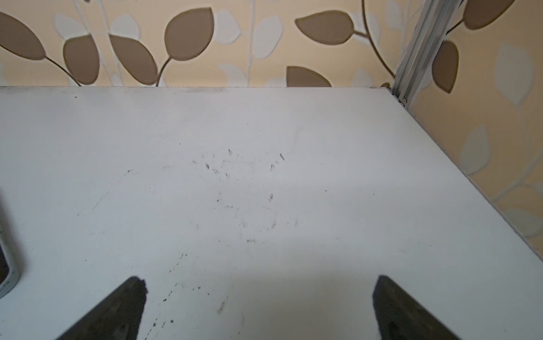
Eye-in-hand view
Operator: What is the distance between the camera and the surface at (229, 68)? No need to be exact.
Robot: Around 46 centimetres.
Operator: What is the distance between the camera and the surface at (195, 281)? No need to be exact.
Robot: Around 19 centimetres.
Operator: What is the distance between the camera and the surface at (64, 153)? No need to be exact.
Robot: Around 29 centimetres.
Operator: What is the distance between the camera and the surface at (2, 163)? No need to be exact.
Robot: Around 27 centimetres.
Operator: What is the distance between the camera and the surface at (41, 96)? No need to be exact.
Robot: Around 39 centimetres.
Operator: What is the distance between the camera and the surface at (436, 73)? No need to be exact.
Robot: Around 44 centimetres.
